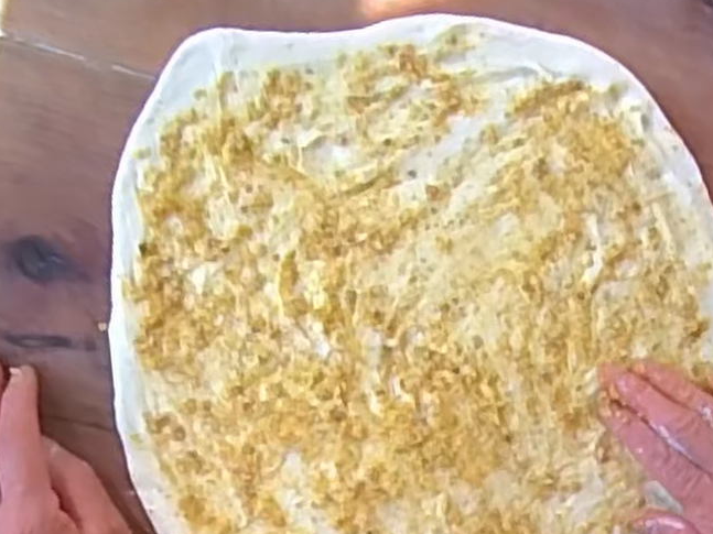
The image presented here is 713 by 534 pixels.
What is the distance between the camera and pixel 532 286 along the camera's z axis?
0.42 metres

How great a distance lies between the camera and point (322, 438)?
16.23 inches

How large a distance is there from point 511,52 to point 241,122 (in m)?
0.14

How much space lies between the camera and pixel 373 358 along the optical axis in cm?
41.6

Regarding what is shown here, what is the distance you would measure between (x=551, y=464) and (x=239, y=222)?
0.20 m

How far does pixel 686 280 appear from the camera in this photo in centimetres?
42.0

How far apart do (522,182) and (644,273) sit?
3.07 inches

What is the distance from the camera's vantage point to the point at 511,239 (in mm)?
422

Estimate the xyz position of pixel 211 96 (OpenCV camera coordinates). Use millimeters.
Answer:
(-68, -82, 430)

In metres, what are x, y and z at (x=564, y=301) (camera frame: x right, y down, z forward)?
(0.107, 0.018, 0.419)

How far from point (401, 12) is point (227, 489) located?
0.25 meters

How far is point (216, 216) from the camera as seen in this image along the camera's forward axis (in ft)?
1.39

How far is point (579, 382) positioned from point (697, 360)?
2.49 inches

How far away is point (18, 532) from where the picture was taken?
0.37 meters

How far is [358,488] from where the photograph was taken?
408 mm

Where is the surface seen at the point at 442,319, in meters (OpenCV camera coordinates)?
(0.044, 0.027, 0.418)

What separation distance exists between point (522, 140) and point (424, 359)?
121 mm

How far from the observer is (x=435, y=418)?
0.41 m
